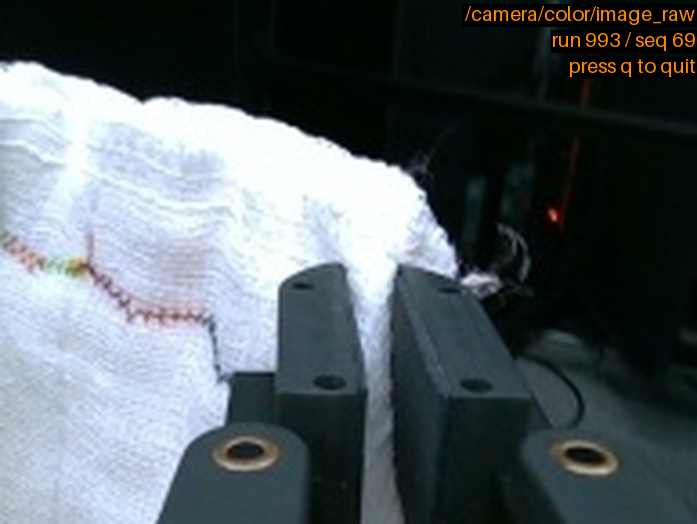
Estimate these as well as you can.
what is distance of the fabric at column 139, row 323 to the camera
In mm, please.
154 millimetres.

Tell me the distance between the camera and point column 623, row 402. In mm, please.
1823 millimetres.

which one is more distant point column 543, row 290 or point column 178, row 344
Point column 543, row 290.

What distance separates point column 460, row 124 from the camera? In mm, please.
1576 millimetres.

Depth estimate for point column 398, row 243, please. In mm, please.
118 millimetres.

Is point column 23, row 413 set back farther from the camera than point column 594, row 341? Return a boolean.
False

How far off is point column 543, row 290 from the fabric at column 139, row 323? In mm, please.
2015 millimetres.

